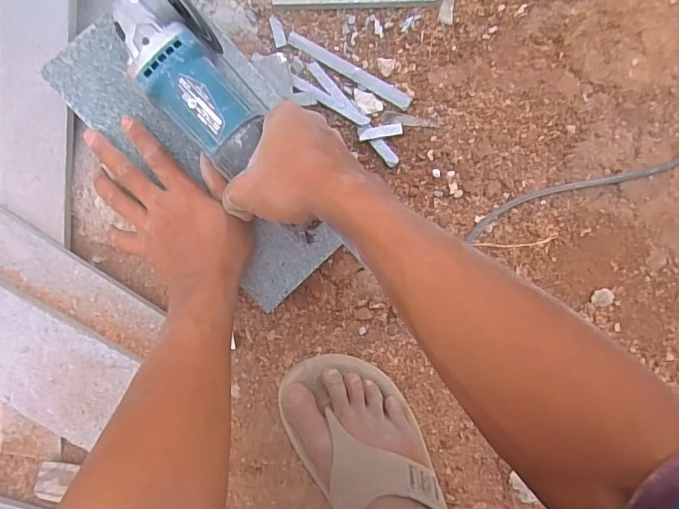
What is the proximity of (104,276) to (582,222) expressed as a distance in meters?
0.52

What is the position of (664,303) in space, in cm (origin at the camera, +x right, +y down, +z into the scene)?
(33.5, 5.0, 50.9)

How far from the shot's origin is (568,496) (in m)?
0.24

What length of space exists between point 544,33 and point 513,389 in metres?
0.42

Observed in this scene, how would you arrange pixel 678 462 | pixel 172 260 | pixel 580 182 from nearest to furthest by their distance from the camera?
pixel 678 462 < pixel 172 260 < pixel 580 182

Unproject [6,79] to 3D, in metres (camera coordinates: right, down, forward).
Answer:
(-0.347, -0.182, 0.474)

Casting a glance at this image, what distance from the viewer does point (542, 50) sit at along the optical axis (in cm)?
50.8

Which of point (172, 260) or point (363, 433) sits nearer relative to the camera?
point (172, 260)

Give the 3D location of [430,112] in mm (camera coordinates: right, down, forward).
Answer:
(96, -151, 511)

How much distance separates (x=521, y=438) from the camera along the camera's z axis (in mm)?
245

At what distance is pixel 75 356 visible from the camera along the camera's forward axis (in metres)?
0.50

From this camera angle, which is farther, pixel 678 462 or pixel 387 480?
pixel 387 480

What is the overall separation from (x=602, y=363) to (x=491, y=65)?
0.38 meters

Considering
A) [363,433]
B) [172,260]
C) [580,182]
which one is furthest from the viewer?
[580,182]

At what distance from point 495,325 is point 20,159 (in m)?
0.50

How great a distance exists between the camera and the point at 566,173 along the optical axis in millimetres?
516

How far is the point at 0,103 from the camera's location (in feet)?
1.58

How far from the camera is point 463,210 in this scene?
0.52 meters

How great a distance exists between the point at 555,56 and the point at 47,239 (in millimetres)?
574

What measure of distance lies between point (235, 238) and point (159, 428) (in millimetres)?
182

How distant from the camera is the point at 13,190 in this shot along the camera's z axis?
1.620 feet

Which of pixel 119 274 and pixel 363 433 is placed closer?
pixel 363 433

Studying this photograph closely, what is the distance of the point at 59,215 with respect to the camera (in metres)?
0.50
